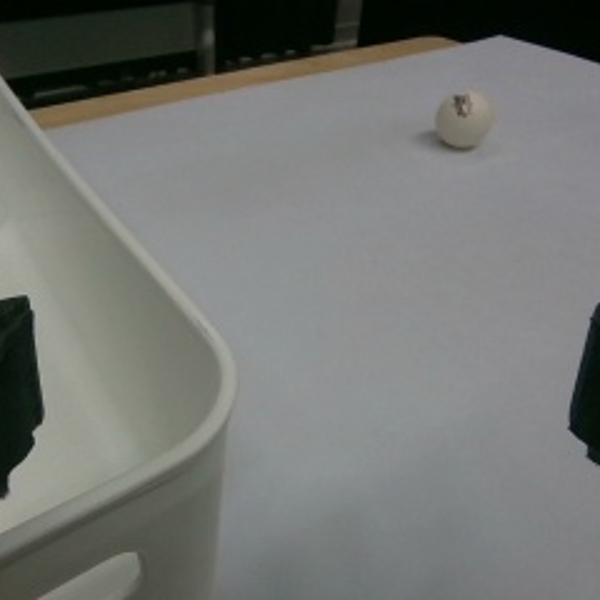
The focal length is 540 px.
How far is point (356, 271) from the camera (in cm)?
28.9
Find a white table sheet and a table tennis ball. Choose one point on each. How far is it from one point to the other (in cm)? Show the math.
White table sheet: pixel (396, 266), depth ≈ 29.3 cm
Table tennis ball: pixel (466, 113), depth ≈ 38.4 cm
Offset across the image ≈ 13.6 cm
Depth offset = 38.4 - 29.3 = 9.1 cm
Distance = √(offset across the image² + depth offset²) = √(13.6² + 9.1²) = 16.4 cm
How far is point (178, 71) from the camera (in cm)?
226.4
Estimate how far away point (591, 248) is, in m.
0.313
